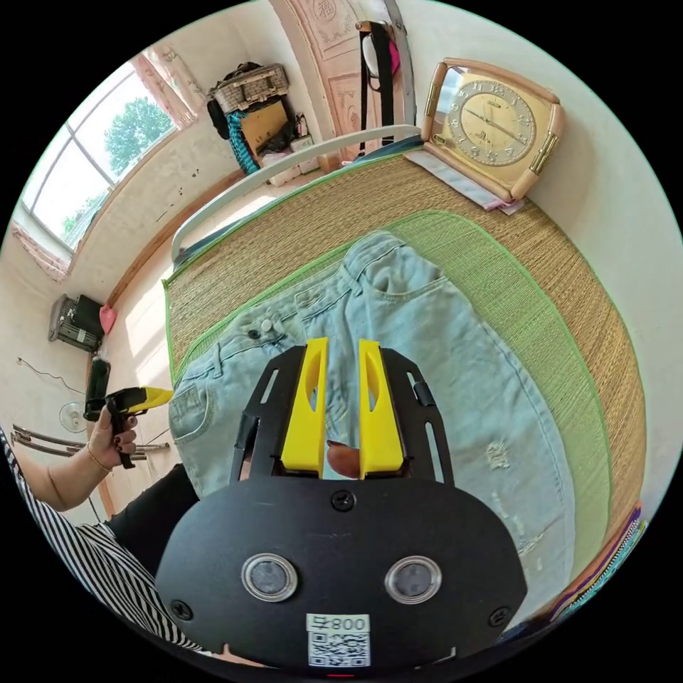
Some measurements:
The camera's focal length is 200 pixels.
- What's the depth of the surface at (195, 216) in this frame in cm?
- 32.0 cm
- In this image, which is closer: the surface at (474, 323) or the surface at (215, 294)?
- the surface at (474, 323)
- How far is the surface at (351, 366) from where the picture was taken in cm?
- 22.7 cm
